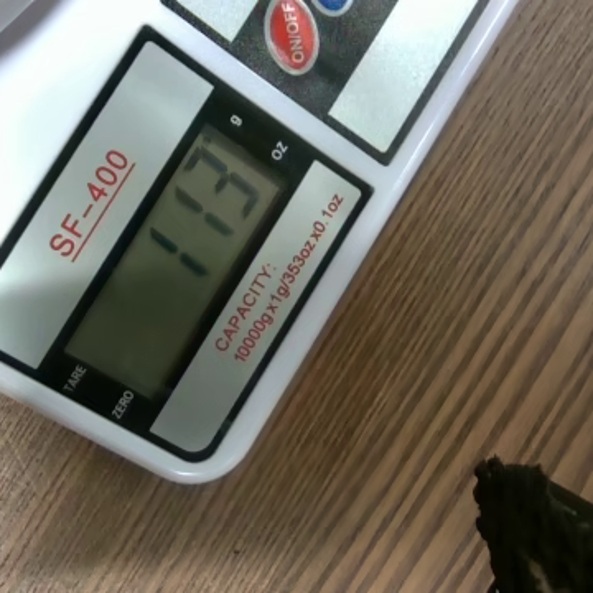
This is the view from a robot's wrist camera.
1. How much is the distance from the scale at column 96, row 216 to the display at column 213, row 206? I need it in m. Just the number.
0.022
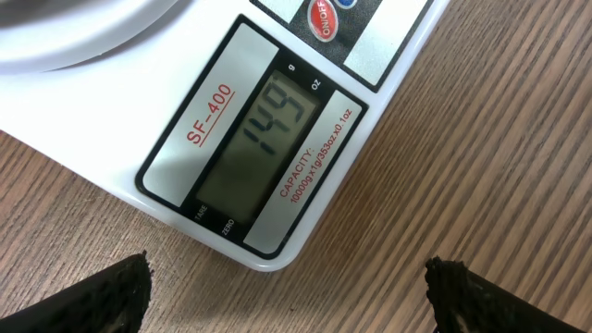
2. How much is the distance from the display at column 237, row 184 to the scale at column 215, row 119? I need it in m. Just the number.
0.023
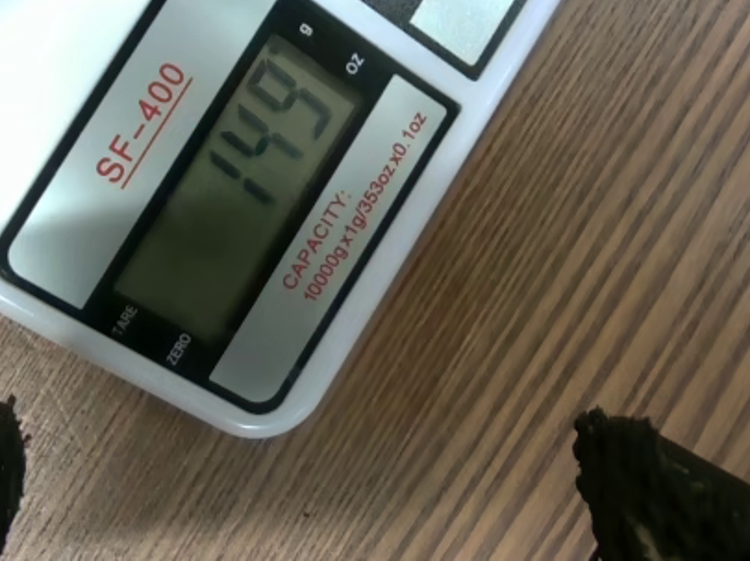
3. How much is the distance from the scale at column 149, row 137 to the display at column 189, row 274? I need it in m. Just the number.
0.024
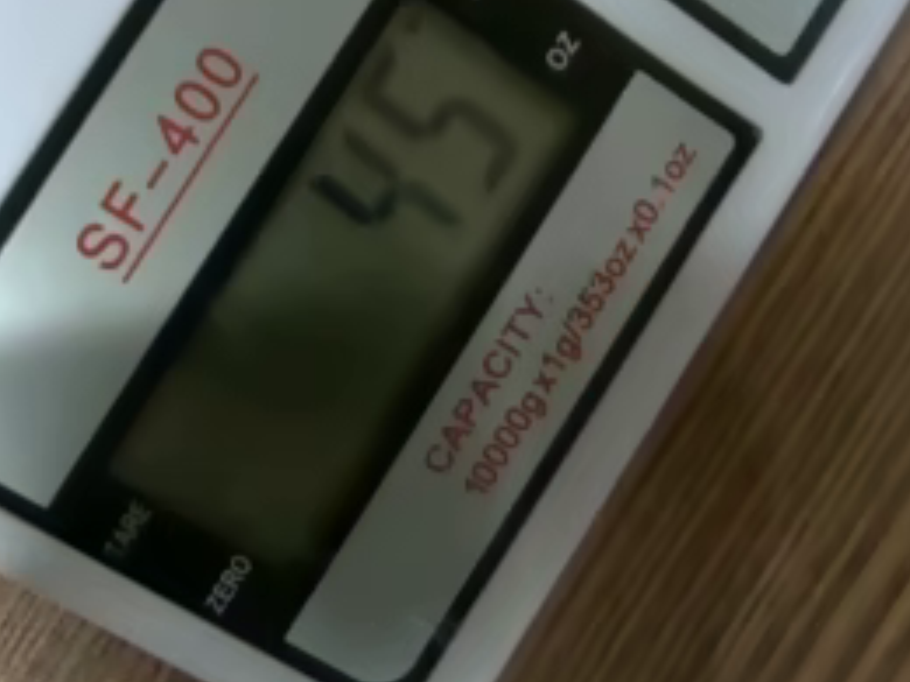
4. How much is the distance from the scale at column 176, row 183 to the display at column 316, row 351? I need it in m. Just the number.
0.020
